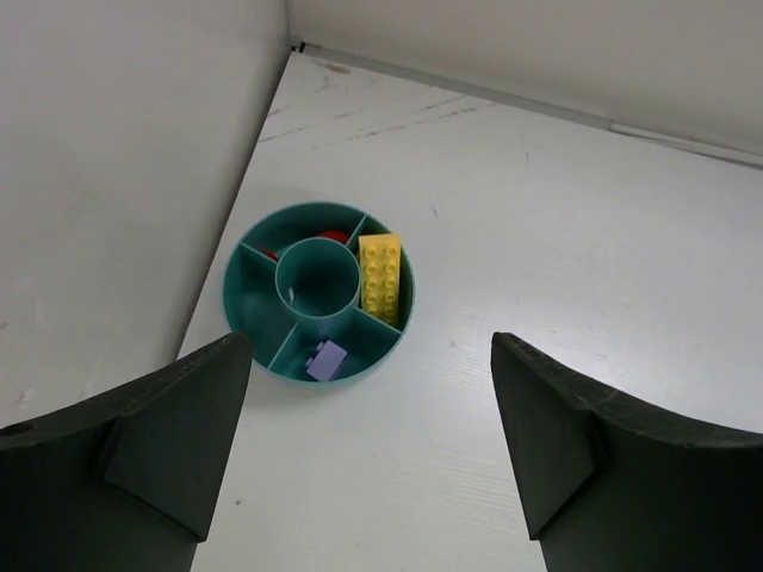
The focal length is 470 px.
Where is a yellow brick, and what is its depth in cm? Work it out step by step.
Position in the image: (379, 249)
Opposite edges: (361, 280), (398, 280)
Apparent span = 398 - 361 = 37 px
True span ≈ 3.0 cm
Distance = focal length × true span / apparent span = 470 × 3.0 / 37 = 38.1 cm
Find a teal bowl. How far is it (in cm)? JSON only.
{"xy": [314, 283], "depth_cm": 42.9}
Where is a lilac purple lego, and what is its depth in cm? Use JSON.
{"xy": [322, 366], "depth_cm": 37.1}
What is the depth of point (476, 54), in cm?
52.6
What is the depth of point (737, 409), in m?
0.46
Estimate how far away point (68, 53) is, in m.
0.23
